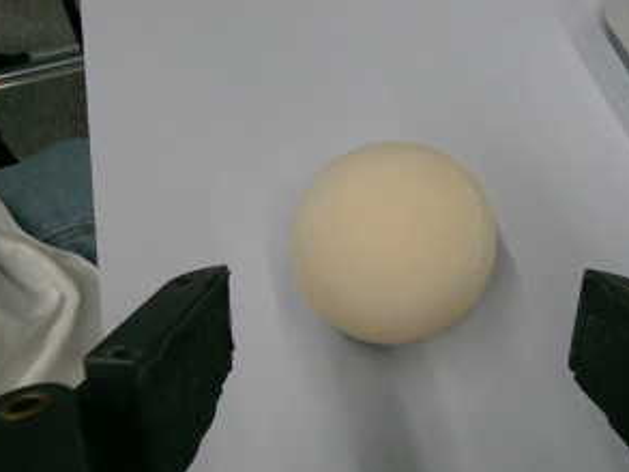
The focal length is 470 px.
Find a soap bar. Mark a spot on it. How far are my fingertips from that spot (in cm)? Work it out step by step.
Where the fingertips would meet: pixel (392, 284), depth ~ 11.2 cm
Soap bar: pixel (391, 241), depth ~ 13.9 cm
Ahead = object depth - fingertip depth = 13.9 - 11.2 = 2.7 cm
Right of the fingertips ~ 0.2 cm
Down from the fingertips ~ -1.1 cm
Straight-line distance = sqrt(ahead**2 + right**2 + down**2) = sqrt(2.7**2 + 0.2**2 + (-1.1)**2) = 2.9 cm
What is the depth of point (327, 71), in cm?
21.4
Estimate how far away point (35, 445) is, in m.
0.053
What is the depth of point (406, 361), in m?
0.164
